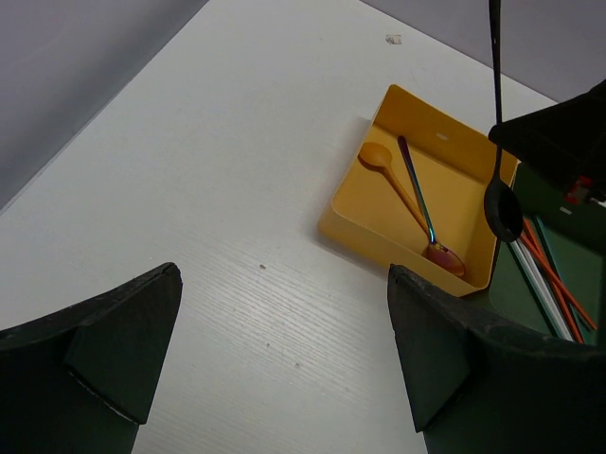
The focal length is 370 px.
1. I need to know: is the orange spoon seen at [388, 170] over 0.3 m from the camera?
yes
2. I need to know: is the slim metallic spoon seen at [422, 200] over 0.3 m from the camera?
yes
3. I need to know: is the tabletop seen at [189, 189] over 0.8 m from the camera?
no
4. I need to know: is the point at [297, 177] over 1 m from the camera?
no
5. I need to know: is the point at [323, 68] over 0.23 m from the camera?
yes
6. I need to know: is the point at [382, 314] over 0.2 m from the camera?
yes
